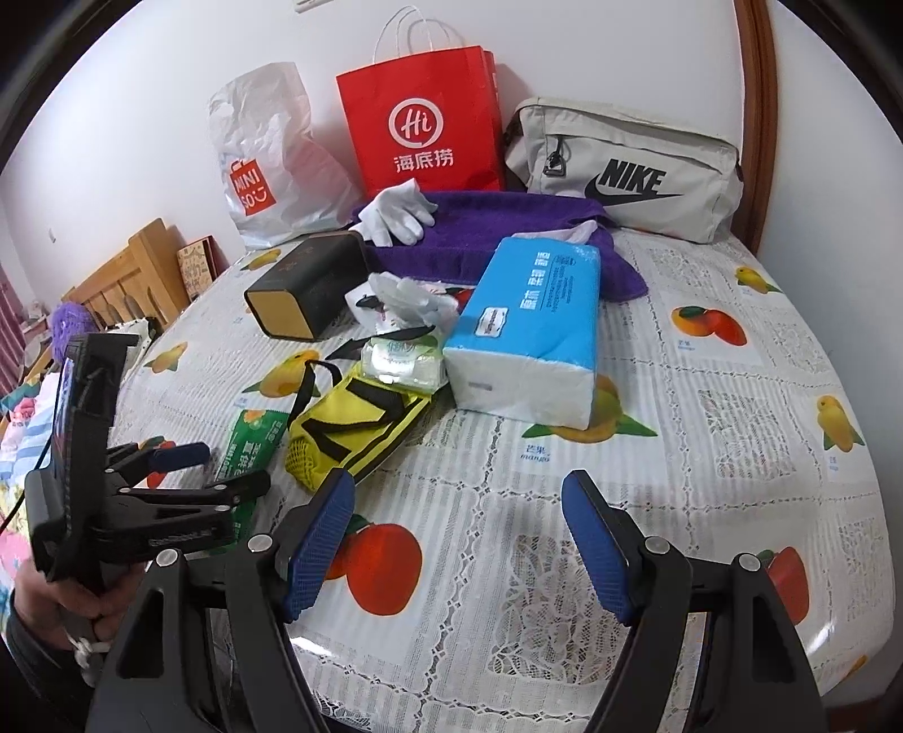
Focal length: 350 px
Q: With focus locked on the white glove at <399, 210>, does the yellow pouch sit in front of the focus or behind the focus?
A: In front of the focus
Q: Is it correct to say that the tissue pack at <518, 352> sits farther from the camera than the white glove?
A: No
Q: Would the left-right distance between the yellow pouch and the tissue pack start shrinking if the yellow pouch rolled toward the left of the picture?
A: No
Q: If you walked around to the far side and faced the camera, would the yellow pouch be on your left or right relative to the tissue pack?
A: Right
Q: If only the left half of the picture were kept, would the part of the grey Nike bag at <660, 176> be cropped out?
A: Yes
